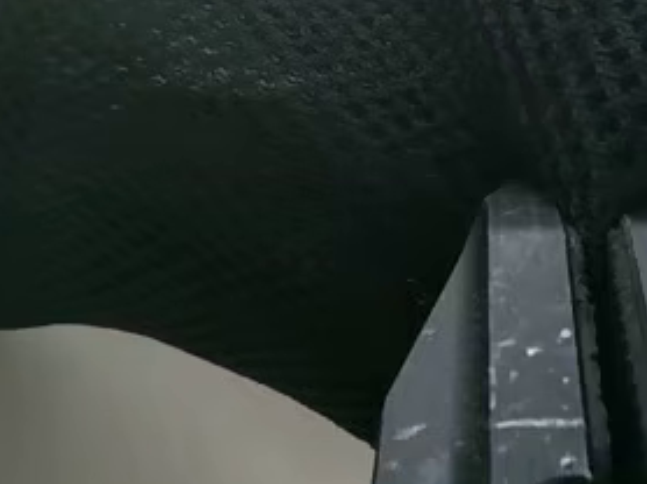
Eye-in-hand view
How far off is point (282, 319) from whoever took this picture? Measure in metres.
0.122 metres
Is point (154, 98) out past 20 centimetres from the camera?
no
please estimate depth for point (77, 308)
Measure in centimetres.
14.9 centimetres
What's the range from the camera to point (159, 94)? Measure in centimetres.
11.7 centimetres
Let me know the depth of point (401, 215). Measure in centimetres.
10.4 centimetres
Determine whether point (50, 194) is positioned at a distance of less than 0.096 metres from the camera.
no
